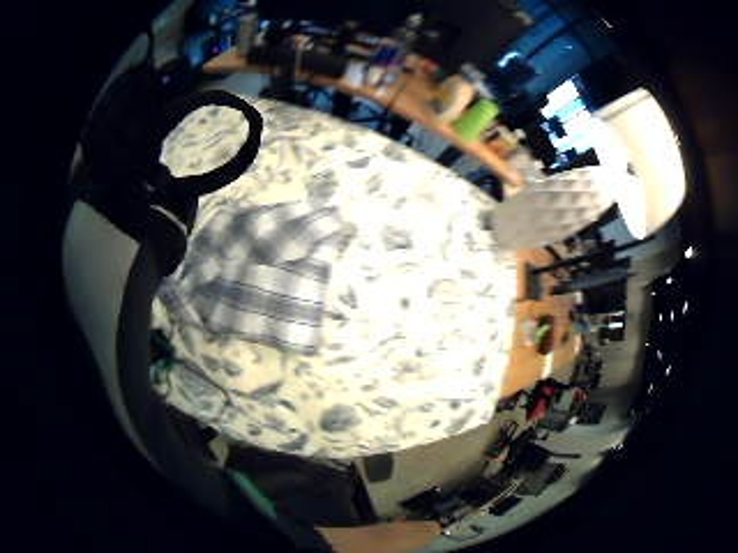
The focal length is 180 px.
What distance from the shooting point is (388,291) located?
346 mm

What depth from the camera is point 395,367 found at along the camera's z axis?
1.055ft

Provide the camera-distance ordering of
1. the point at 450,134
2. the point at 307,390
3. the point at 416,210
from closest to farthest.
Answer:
the point at 307,390, the point at 416,210, the point at 450,134

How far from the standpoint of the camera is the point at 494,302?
0.398 metres

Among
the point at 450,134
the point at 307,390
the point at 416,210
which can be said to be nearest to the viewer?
the point at 307,390

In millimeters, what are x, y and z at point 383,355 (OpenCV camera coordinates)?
(22, 207, 322)

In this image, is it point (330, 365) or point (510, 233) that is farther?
point (510, 233)

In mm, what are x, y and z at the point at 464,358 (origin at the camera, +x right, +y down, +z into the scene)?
(222, 258, 360)

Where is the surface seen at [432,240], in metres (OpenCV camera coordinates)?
(0.134, -0.025, 0.389)

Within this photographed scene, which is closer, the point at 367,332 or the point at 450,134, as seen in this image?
the point at 367,332

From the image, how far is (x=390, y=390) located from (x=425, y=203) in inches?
16.86

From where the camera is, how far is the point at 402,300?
34.7 centimetres

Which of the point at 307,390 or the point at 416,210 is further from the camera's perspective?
the point at 416,210

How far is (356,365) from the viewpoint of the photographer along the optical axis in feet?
1.018

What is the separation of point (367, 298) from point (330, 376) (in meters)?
0.176

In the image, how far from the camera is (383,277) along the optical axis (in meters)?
0.351

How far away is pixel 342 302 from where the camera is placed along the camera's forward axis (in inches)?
12.85

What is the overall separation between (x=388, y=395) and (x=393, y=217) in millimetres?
386

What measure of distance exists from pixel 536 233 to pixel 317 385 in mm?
642

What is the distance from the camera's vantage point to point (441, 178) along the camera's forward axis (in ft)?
1.452

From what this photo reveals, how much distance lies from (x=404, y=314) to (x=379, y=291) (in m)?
0.070

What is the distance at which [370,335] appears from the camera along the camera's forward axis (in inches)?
12.76

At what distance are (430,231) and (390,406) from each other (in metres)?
0.404
